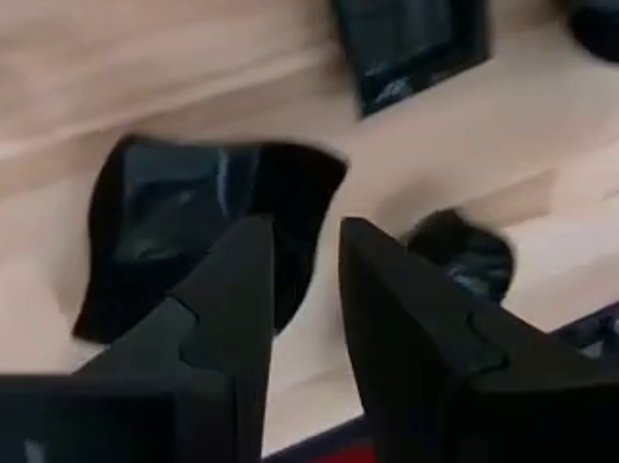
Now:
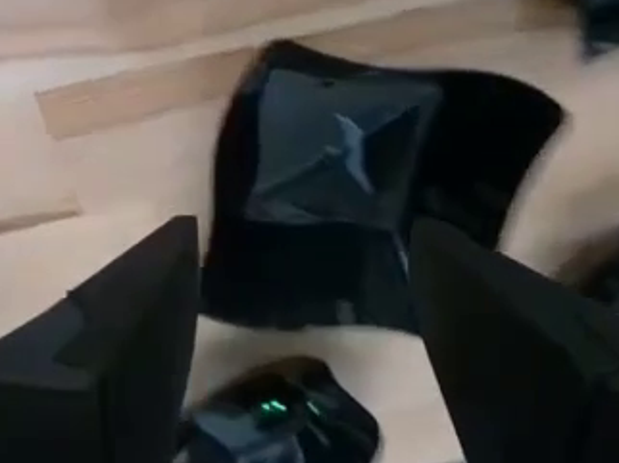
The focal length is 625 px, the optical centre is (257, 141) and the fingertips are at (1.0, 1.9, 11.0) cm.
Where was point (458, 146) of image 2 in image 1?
[271, 192]
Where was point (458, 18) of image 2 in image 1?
[266, 92]
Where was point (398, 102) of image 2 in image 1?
[224, 166]
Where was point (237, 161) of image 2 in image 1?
[108, 222]
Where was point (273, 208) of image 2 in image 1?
[137, 255]
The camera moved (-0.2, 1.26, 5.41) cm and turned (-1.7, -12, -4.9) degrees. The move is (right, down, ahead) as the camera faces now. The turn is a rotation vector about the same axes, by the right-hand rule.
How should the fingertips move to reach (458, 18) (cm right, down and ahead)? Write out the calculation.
Match in image 1: (266, 92)
Lens distortion: small
With the camera's turn undone = (266, 92) rotated by (1.7, 12, 4.9) degrees = (404, 78)
Disparity in y = 78 - 18 = 60 px
Pixels from centre = 78 - 141 = -63 px
Depth = (focal length * move down - pixels from centre * move ahead) / disparity = (625 * 1.26 - (-63) * 5.41) / 60 = (787.5 - (-340.83)) / 60 = 1128.33 / 60 = 18.8 cm
Right of the camera = (x - centre x) * depth / focal length = (458 - 257) * 18.8 / 625 = 6.0 cm
Down from the camera = (y - centre y) * depth / focal length = (18 - 141) * 18.8 / 625 = -3.7 cm
From the fingertips = (right, down, depth) - fingertips = (6.0, -3.7, 18.8) - (1.0, 1.9, 11.0) = (5.0, -5.6, 7.8) cm
If I closed now, would that point be between the fingertips? no
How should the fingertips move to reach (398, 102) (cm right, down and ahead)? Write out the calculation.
Match in image 1: (224, 166)
Lens distortion: small
With the camera's turn undone = (224, 166) rotated by (1.7, 12, 4.9) degrees = (354, 150)
Disparity in y = 150 - 102 = 48 px
Pixels from centre = 150 - 141 = 9 px
Depth = (focal length * move down - pixels from centre * move ahead) / disparity = (625 * 1.26 - 9 * 5.41) / 48 = (787.5 - 48.69) / 48 = 738.81 / 48 = 15.4 cm
Right of the camera = (x - centre x) * depth / focal length = (398 - 257) * 15.4 / 625 = 3.5 cm
Down from the camera = (y - centre y) * depth / focal length = (102 - 141) * 15.4 / 625 = -1.0 cm
From the fingertips = (right, down, depth) - fingertips = (3.5, -1.0, 15.4) - (1.0, 1.9, 11.0) = (2.5, -2.9, 4.4) cm
If I closed now, would that point be between the fingertips? no
